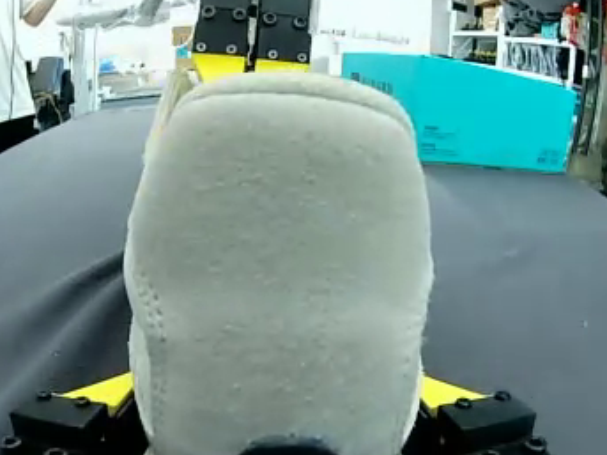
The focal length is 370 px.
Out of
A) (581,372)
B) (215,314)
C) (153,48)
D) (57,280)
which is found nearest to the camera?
(215,314)

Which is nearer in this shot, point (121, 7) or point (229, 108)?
point (229, 108)

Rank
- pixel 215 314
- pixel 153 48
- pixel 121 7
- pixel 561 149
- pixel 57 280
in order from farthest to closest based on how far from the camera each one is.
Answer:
pixel 153 48
pixel 121 7
pixel 561 149
pixel 57 280
pixel 215 314

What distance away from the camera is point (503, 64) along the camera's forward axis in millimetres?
3304

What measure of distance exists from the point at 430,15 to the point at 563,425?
525.3 cm

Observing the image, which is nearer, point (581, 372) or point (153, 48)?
point (581, 372)

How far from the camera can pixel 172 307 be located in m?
0.06

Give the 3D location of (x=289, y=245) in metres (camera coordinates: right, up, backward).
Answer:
(-0.002, -0.003, -0.062)

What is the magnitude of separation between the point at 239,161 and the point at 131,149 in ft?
1.56

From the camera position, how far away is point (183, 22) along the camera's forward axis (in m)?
3.75

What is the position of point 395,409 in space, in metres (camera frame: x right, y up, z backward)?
(0.019, -0.037, -0.068)

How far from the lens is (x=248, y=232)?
0.06m

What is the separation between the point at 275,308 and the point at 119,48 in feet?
16.75

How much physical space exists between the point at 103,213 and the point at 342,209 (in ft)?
0.92

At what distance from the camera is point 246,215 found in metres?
0.06

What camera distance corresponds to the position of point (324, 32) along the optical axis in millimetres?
3724

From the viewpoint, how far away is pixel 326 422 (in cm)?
6.1

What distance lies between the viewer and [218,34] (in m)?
0.13

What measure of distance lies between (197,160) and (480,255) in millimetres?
245

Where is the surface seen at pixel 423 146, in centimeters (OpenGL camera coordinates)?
(15.5, 10.4, -45.2)

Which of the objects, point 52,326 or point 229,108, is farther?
point 52,326

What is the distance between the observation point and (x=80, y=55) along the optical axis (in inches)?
66.09

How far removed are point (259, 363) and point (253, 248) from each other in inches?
0.77
